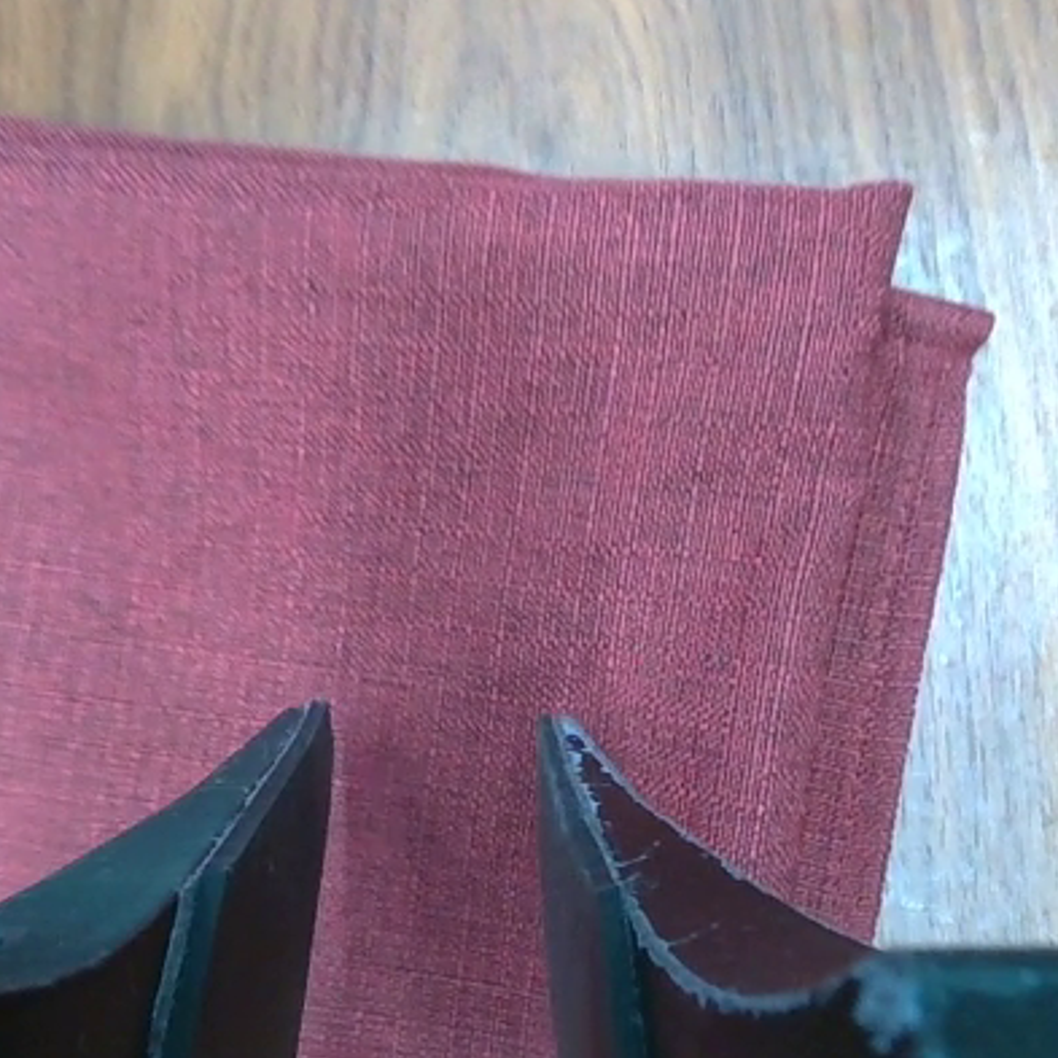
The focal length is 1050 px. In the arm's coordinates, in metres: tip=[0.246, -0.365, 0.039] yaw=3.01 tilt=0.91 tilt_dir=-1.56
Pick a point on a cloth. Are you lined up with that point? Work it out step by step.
Cloth: at (55, 450)
Where the gripper would land if lowered straight down: (458, 725)
Offset right in the image: about -0.070 m
Offset up in the image: about 0.045 m
Image right, in the arm's axes = (cos(yaw), sin(yaw)) = (cos(3.01), sin(3.01)) = (-0.991, 0.131)
Image up, in the arm's axes = (-sin(yaw), cos(yaw)) = (-0.131, -0.991)
Move = offset right * image right + offset up * image up = -0.070 * (-0.991, 0.131) + 0.045 * (-0.131, -0.991) = (0.063, -0.054) m
Goal = tip + move = (0.246, -0.365) + (0.063, -0.054) = (0.309, -0.419) m
Length of the move = sqrt(0.063^2 + (-0.054)^2) = 0.083 m
Lined up (within 0.02 m)? 0.083 >= 0.02, so no
